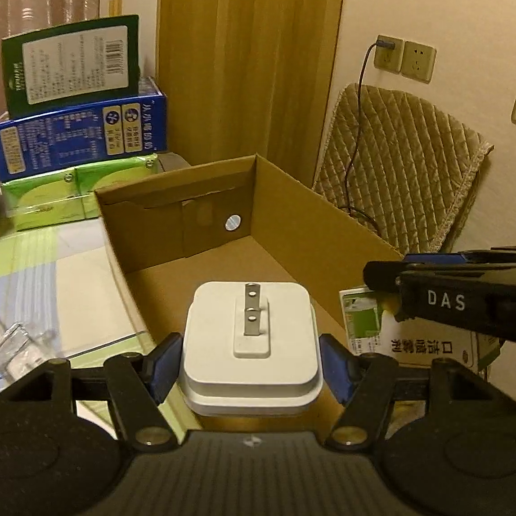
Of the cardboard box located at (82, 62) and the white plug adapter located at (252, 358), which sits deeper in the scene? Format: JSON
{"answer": "cardboard box"}
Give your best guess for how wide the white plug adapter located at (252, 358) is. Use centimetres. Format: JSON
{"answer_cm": 5.6}
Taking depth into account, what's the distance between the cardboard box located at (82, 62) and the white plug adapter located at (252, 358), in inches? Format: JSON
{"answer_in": 17.7}
